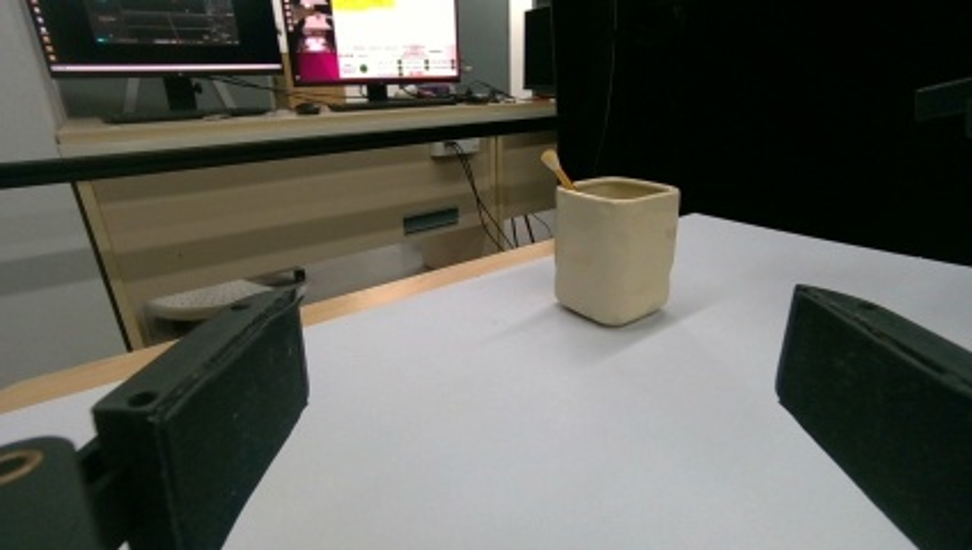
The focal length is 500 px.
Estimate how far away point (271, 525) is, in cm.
23.5
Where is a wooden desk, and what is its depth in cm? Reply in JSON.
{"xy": [285, 218], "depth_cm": 139.0}
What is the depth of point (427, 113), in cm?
146.8
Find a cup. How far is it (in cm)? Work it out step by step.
Location: (617, 250)
Edge pixels: (555, 245), (671, 256)
Size in the image = √((671 - 555)² + (256 - 245)²) = 117 px
Real size ≈ 9.5 cm
Depth = focal length · real size / size in the image = 500 · 9.5 / 117 = 40.6 cm
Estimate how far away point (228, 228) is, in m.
1.309
